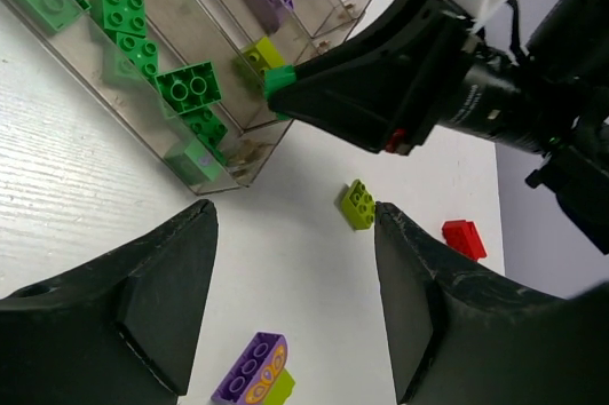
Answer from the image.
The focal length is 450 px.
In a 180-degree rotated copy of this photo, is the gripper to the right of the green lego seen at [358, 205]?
yes
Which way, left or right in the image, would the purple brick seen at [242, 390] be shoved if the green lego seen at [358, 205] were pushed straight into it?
left
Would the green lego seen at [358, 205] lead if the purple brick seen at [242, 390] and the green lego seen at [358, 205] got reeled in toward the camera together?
no
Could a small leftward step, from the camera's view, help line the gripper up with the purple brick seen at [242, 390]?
yes
